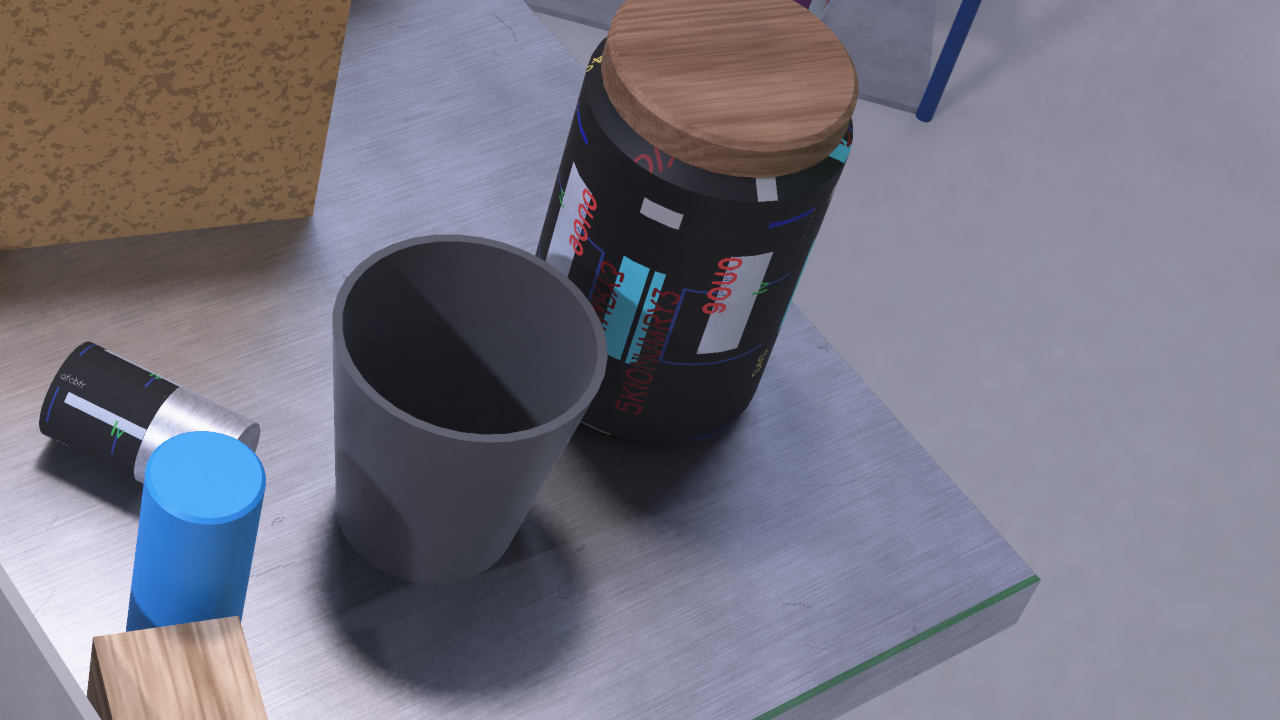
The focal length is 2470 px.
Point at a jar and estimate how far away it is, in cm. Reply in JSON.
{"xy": [697, 200], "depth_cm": 75.7}
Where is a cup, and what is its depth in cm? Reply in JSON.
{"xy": [460, 372], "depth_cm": 80.3}
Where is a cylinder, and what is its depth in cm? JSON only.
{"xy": [195, 531], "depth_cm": 68.9}
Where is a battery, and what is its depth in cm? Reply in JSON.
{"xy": [128, 411], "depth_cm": 76.8}
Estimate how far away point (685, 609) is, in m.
0.804
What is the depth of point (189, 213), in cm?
86.1
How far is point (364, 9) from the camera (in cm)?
96.6
